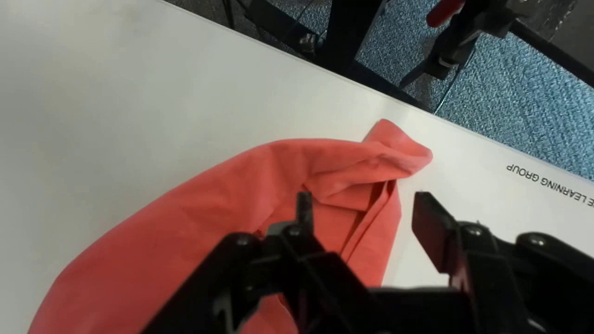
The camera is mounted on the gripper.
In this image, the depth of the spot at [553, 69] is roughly 969 millimetres.
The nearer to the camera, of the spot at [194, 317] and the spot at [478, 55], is the spot at [194, 317].
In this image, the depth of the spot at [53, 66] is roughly 326 millimetres.
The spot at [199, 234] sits 300 millimetres from the camera.
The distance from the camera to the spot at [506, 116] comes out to 973 millimetres.
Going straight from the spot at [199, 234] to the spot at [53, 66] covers 216 millimetres.
